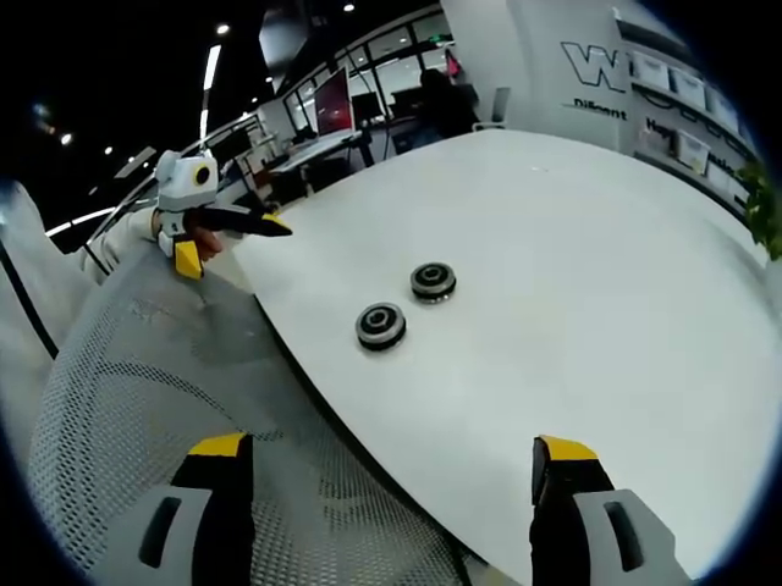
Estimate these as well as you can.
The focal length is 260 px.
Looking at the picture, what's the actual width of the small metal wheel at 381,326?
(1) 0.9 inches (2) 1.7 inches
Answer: 2
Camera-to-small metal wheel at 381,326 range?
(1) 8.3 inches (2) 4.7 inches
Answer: 1
